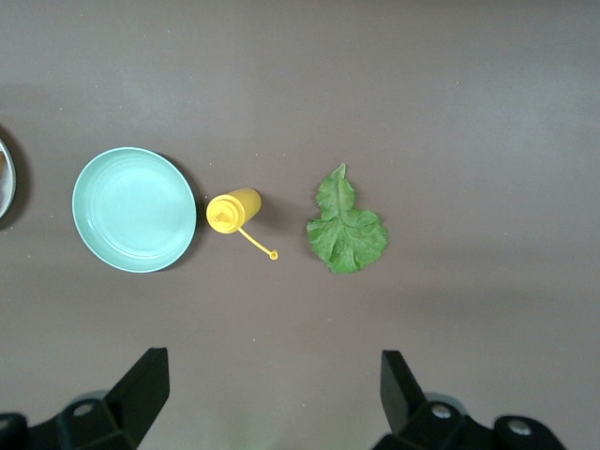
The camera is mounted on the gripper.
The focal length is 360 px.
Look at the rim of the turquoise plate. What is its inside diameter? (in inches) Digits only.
7
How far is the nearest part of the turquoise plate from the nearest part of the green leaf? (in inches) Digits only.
7
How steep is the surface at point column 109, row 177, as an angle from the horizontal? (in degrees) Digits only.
14
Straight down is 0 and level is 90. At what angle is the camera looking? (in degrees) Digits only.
11
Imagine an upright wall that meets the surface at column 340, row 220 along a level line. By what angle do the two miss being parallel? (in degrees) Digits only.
84
